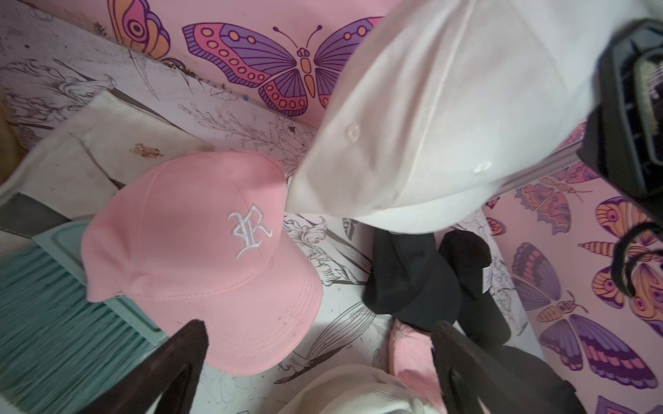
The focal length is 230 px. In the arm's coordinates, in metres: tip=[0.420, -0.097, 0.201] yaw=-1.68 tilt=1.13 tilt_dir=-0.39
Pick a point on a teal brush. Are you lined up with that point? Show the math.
Teal brush: at (54, 304)
Spot straight below the gripper: (228, 352)
Gap right in the picture ≈ -0.130 m
Gap up in the picture ≈ 0.025 m
Picture right, in the arm's axes = (cos(yaw), sin(yaw)) = (cos(-1.68), sin(-1.68)) = (-0.109, -0.994)
Picture up, in the arm's axes = (-sin(yaw), cos(yaw)) = (0.994, -0.109)
Move = gap right * picture right + gap up * picture up = -0.130 * (-0.109, -0.994) + 0.025 * (0.994, -0.109) = (0.039, 0.126) m
Target = tip + move = (0.420, -0.097) + (0.039, 0.126) = (0.459, 0.029) m
Distance to move = sqrt(0.039^2 + 0.126^2) = 0.132 m
Lined up (within 0.02 m)? 0.132 >= 0.02, so no
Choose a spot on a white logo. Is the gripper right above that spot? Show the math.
White logo: at (248, 231)
Spot straight below the gripper: (228, 352)
Gap right in the picture ≈ -0.012 m, ignoring height (the point only appears right of the landing spot because of the viewpoint)
Gap up in the picture ≈ 0.086 m
Picture right, in the arm's axes = (cos(yaw), sin(yaw)) = (cos(-1.68), sin(-1.68)) = (-0.109, -0.994)
Picture up, in the arm's axes = (-sin(yaw), cos(yaw)) = (0.994, -0.109)
Move = gap right * picture right + gap up * picture up = -0.012 * (-0.109, -0.994) + 0.086 * (0.994, -0.109) = (0.087, 0.003) m
Target = tip + move = (0.420, -0.097) + (0.087, 0.003) = (0.507, -0.094) m
Distance to move = sqrt(0.087^2 + 0.003^2) = 0.087 m
Lined up (within 0.02 m)? 0.087 >= 0.02, so no
